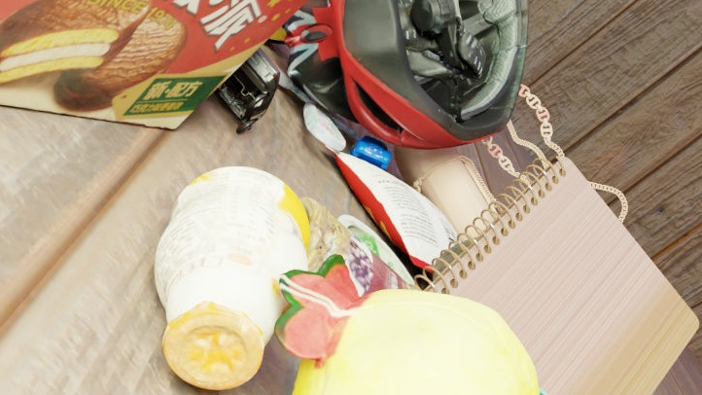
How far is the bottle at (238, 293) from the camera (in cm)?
36.4
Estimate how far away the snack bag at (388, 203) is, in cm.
73.2
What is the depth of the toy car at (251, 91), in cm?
56.1
